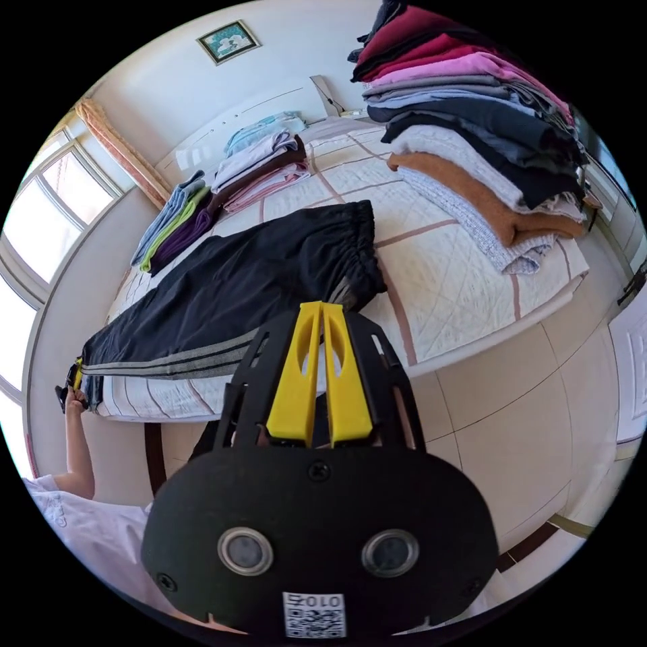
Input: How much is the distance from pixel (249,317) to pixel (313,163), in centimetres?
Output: ~67.2 cm
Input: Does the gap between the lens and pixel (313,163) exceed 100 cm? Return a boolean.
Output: False
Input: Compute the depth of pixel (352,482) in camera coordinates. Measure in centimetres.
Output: ~4.2 cm
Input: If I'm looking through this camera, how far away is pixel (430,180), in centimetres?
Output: ~25.8 cm
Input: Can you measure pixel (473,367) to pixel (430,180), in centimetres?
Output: ~81.7 cm
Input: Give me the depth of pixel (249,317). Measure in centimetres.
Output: ~27.0 cm
